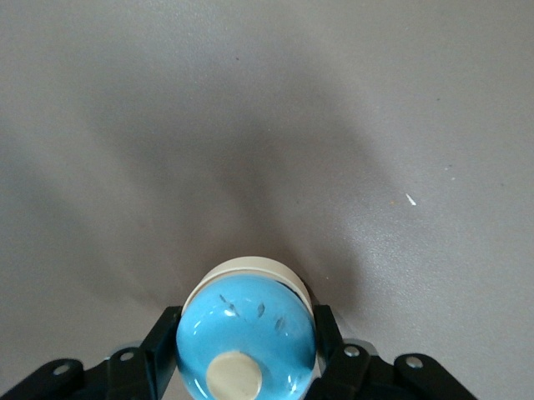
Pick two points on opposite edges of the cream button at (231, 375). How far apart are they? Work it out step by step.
Real size ≈ 1.9 cm
Edge pixels: (206, 375), (261, 375)
Size in pixels = 261 − 206 = 55 px
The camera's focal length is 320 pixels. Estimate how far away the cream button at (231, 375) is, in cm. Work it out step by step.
Depth = focal length × real size / size in pixels = 320 × 1.9 / 55 = 11.1 cm
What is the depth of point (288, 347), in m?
0.118
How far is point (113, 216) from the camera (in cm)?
16.2
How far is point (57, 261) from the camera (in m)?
0.167
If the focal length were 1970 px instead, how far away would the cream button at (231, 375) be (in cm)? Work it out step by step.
Depth = focal length × real size / size in pixels = 1970 × 1.9 / 55 = 68.1 cm
